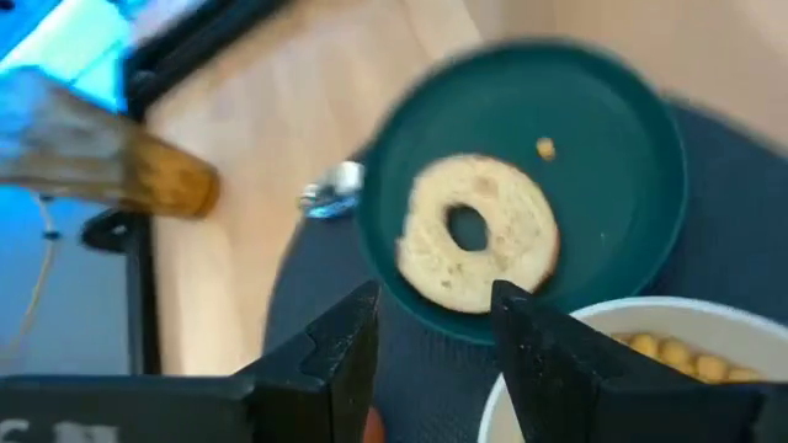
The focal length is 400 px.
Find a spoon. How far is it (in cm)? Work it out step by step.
Position in the image: (333, 191)
Endpoints: (323, 177), (348, 212)
Size in the image = sqrt((348 - 323)^2 + (212 - 177)^2) = 43 px
Actual size: about 3.5 cm
Distance = focal length * actual size / size in the image = 400 * 3.5 / 43 = 32.6 cm
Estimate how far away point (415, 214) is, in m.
0.278
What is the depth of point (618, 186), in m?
0.233
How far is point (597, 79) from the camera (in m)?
0.246
